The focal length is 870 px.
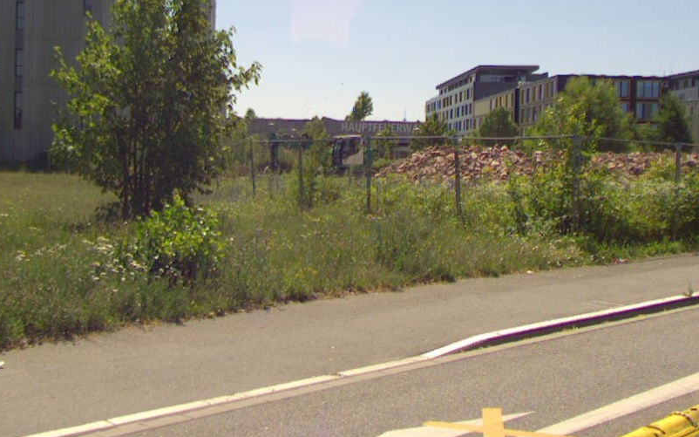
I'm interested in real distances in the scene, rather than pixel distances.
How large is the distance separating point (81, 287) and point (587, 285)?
250 inches

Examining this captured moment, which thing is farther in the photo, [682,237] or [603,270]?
[682,237]

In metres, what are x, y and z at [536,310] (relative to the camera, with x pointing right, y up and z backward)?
(1.89, -0.90, -9.20)

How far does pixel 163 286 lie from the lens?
8.40m

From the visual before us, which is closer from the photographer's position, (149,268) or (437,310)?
(149,268)

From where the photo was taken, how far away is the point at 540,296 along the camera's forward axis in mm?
10179

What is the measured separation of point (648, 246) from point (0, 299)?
463 inches

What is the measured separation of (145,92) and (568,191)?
309 inches

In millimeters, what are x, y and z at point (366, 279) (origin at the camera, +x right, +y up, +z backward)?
(170, -682, -10283)

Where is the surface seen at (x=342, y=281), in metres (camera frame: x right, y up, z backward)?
(-0.11, -0.69, -10.05)

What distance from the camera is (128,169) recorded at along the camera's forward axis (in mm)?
16020

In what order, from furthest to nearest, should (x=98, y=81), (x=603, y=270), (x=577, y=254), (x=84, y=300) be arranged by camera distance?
(x=98, y=81) > (x=577, y=254) > (x=603, y=270) > (x=84, y=300)

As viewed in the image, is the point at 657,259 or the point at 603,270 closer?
the point at 603,270

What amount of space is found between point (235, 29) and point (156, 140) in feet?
8.61

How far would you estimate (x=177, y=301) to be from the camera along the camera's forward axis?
812 cm

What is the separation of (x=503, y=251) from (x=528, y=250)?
0.61 metres

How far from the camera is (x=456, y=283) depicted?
1089 cm

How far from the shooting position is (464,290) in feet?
33.9

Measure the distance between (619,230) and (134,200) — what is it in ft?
28.8

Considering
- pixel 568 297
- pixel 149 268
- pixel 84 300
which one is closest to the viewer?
pixel 84 300

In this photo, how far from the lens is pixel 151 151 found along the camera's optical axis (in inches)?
624

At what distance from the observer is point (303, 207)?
20.8m

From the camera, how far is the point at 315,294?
375 inches
